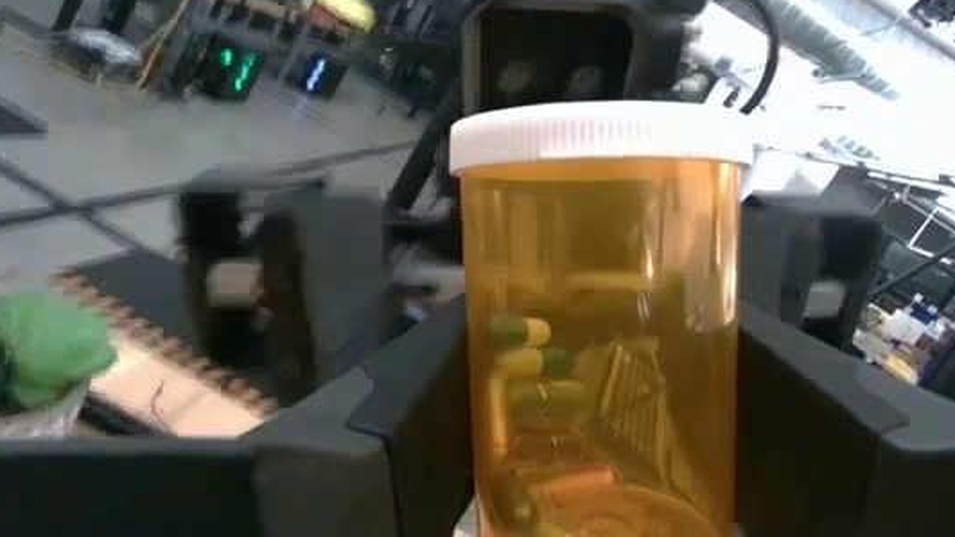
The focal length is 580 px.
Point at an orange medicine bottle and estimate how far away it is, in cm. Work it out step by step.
Pixel: (602, 322)
Opposite edges: (467, 318), (736, 318)
Apparent span = 736 − 467 = 269 px
Actual span ≈ 3.9 cm
Depth = focal length × actual span / apparent span = 580 × 3.9 / 269 = 8.4 cm
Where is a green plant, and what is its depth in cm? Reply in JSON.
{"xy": [27, 347], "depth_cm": 39.7}
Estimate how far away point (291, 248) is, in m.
0.128
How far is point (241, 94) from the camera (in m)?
4.461
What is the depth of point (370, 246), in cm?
12.9
